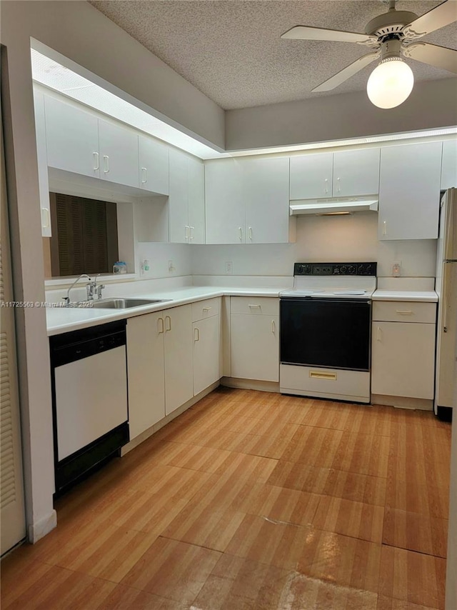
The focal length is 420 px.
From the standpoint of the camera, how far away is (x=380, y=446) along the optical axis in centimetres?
285

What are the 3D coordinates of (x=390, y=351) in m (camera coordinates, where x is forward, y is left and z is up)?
(3.48, -1.35, -0.39)

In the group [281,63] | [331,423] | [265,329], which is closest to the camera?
[281,63]

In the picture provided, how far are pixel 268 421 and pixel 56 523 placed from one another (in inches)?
67.6

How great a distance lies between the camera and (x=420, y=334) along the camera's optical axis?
3385 mm

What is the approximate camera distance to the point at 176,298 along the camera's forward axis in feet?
11.0

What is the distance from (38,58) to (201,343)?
2.30 m

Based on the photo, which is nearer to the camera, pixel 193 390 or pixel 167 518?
pixel 167 518

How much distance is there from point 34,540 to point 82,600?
45 cm

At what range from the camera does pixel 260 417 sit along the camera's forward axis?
3.37m

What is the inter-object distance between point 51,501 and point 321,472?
1500 millimetres

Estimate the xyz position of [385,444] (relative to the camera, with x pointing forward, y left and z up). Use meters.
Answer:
(2.87, -1.07, -0.96)

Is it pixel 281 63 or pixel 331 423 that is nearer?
pixel 281 63

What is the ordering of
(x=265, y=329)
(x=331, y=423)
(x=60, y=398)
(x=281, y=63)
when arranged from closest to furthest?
(x=60, y=398)
(x=281, y=63)
(x=331, y=423)
(x=265, y=329)

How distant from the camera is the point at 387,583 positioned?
65.3 inches

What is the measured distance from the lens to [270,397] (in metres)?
3.85

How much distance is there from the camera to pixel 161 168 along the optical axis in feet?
11.8

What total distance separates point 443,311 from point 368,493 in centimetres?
155

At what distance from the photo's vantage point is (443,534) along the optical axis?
6.36 feet

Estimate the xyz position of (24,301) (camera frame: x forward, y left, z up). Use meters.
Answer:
(1.81, 0.88, 0.02)

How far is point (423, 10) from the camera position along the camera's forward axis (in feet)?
7.11

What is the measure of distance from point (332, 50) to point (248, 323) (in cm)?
227

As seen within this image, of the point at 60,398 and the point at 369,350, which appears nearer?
the point at 60,398
